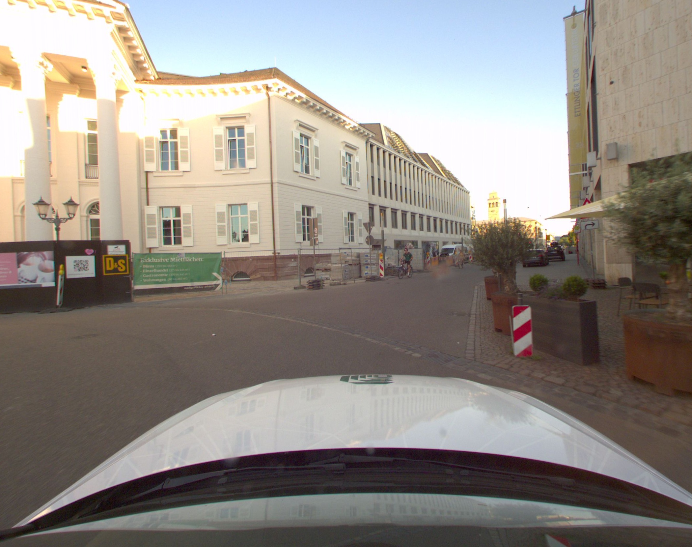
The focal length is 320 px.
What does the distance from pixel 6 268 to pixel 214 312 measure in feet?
29.3

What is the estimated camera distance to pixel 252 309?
9618mm

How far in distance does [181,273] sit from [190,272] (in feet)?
1.12

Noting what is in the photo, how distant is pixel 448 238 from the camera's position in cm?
5052

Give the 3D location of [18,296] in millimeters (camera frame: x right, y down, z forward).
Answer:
(-11694, 767, 12169)

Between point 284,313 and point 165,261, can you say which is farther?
point 165,261

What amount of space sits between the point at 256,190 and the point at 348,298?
1322 centimetres

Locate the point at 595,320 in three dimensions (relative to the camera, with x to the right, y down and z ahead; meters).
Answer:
(3.53, 0.65, 4.37)

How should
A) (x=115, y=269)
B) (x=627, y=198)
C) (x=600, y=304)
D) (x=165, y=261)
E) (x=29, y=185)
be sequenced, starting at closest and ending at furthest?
1. (x=627, y=198)
2. (x=600, y=304)
3. (x=115, y=269)
4. (x=165, y=261)
5. (x=29, y=185)

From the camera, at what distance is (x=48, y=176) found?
16.9 m

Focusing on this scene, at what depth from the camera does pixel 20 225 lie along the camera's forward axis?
761 inches

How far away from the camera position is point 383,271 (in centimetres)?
1937

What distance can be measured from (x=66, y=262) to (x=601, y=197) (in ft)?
52.3

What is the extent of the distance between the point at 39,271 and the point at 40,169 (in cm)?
799

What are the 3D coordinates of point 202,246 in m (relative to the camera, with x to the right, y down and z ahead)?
(-9.64, -1.84, 22.08)

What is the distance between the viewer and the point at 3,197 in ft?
62.0

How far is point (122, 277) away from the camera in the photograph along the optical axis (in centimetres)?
1330

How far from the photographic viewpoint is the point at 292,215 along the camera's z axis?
879 inches

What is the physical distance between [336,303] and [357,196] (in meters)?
20.1

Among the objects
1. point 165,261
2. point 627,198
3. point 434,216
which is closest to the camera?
point 627,198

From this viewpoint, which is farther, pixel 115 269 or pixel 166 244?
pixel 166 244

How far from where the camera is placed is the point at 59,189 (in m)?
19.6

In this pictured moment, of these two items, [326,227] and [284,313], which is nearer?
[284,313]
